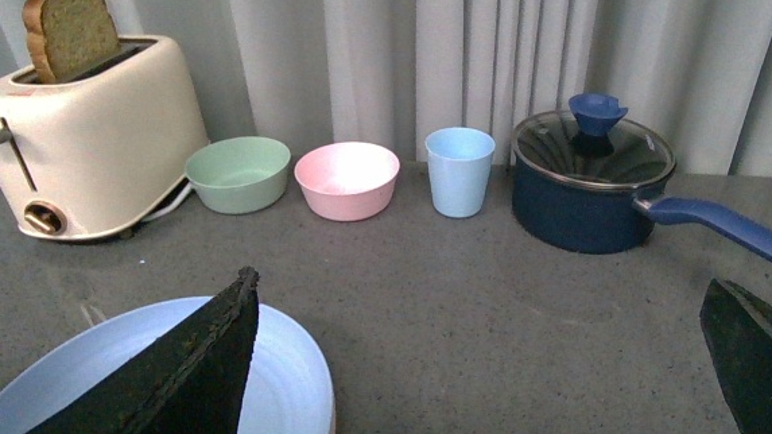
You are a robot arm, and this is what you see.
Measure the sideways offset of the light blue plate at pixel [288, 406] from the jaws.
10.7 centimeters left

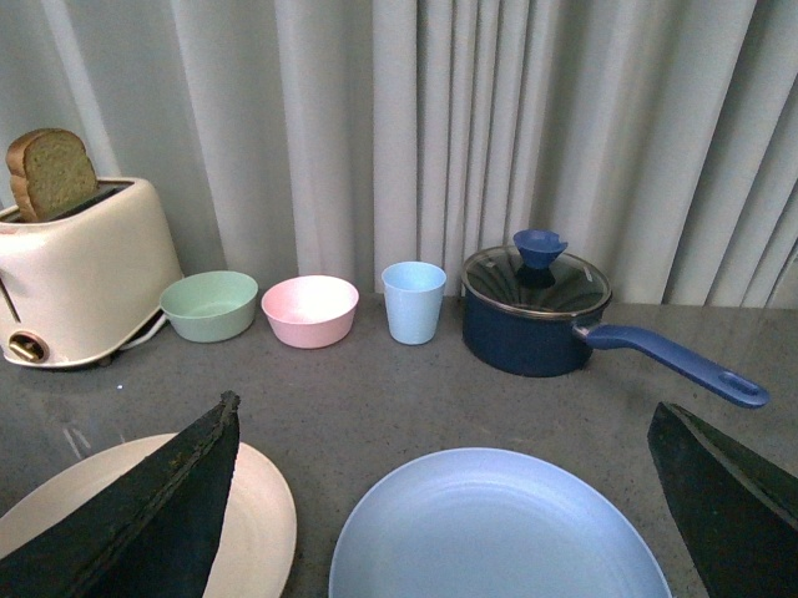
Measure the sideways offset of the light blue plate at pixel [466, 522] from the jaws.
4.4 centimeters right

